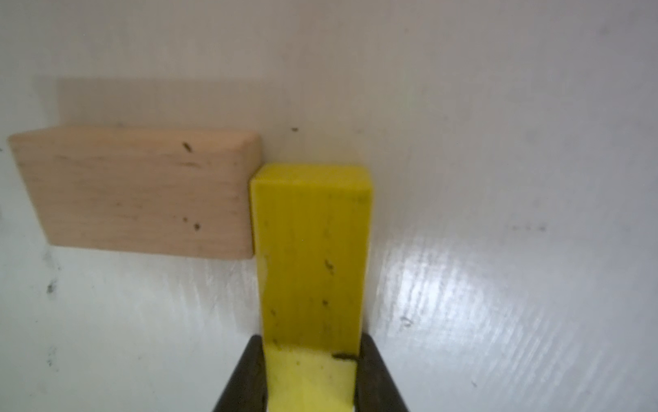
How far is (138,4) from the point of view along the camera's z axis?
0.058 meters

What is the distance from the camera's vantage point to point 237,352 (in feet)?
0.329

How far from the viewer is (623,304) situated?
0.083m

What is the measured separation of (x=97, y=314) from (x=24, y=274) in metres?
0.028

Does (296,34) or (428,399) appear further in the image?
(428,399)

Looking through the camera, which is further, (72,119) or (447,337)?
(447,337)

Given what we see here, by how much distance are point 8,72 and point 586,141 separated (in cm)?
14.3

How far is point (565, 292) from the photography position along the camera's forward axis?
0.083 metres

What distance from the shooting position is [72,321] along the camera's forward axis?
98mm

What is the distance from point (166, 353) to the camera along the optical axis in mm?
103

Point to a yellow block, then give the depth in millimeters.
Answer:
[312, 256], 66 millimeters

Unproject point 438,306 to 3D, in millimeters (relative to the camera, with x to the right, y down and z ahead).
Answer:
(33, 29, 88)

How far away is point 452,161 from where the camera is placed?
0.227ft

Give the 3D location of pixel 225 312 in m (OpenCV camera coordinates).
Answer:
(-0.036, 0.034, 0.093)

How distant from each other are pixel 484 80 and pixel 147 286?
0.370 feet

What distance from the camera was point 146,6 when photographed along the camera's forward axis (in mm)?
58

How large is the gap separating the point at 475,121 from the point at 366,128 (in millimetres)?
25

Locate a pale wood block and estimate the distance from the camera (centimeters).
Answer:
(136, 193), 6.2 centimeters
